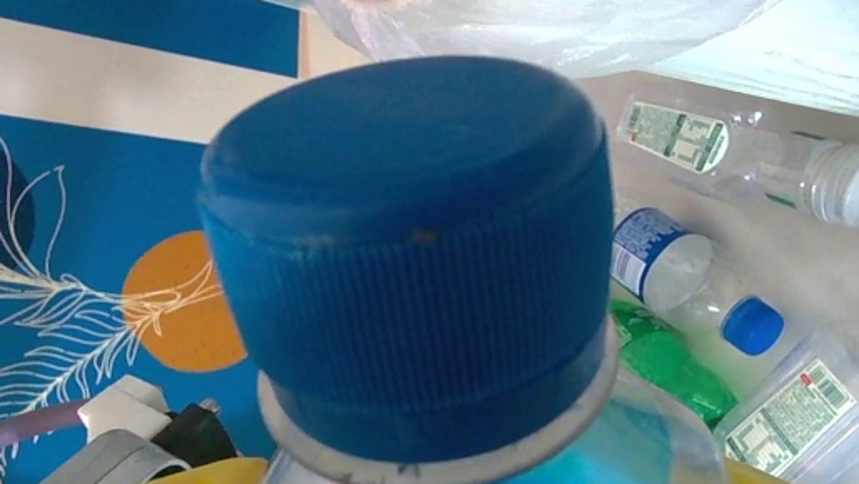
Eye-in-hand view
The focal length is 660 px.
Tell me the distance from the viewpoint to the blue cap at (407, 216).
Maybe 0.055 m.
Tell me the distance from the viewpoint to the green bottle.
Maybe 0.410 m.
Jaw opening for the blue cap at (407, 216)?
I'd say 0.038 m.
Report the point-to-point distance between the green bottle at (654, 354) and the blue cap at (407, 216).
Roughly 0.383 m.
